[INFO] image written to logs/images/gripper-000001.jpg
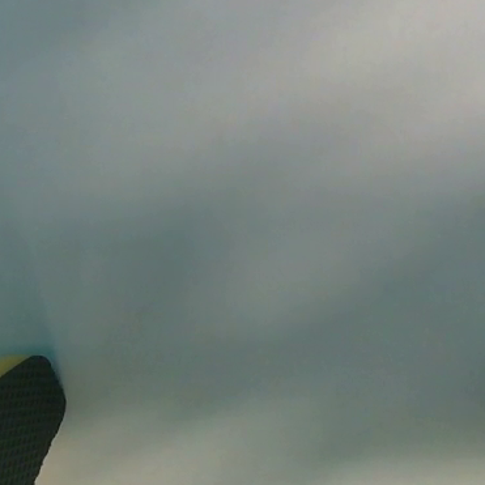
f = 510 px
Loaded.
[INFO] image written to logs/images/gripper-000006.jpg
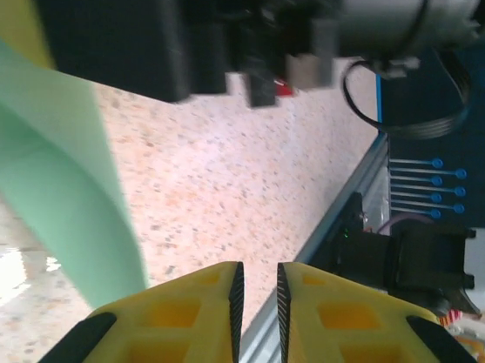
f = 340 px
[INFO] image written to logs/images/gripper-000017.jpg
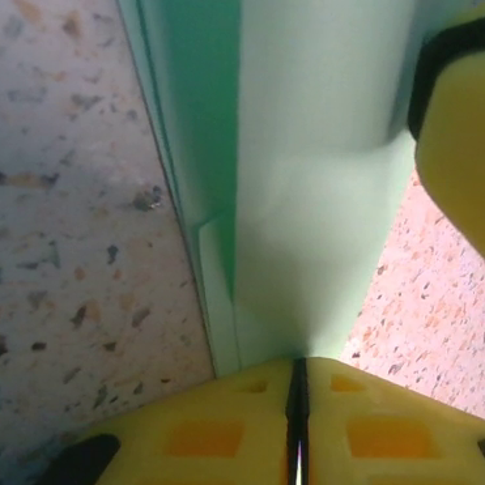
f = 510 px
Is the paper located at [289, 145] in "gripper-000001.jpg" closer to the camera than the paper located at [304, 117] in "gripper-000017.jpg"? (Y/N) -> N.
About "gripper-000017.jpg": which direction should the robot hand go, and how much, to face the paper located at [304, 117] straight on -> Right: 1 mm, up: 52 mm.
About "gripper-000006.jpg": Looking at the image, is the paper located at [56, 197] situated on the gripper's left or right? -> Left.
